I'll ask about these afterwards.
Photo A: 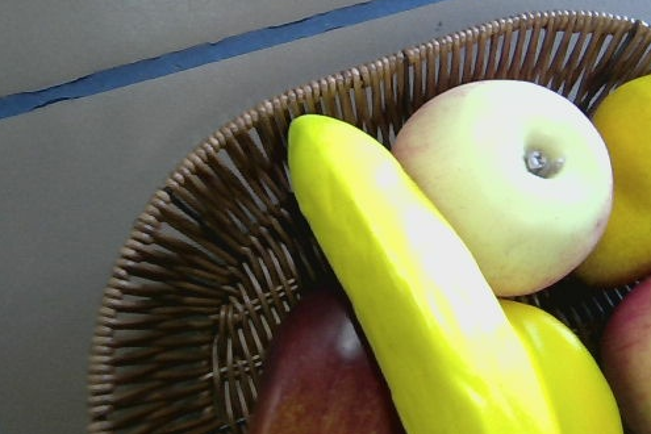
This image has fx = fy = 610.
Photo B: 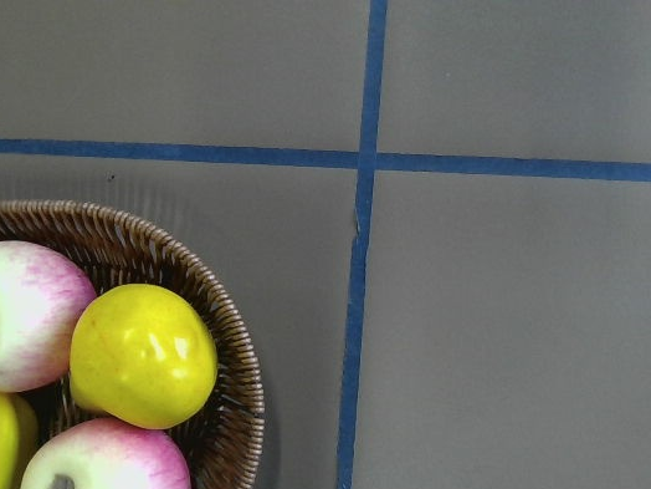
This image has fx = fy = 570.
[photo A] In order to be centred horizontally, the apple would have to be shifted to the left.
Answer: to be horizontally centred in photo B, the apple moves right.
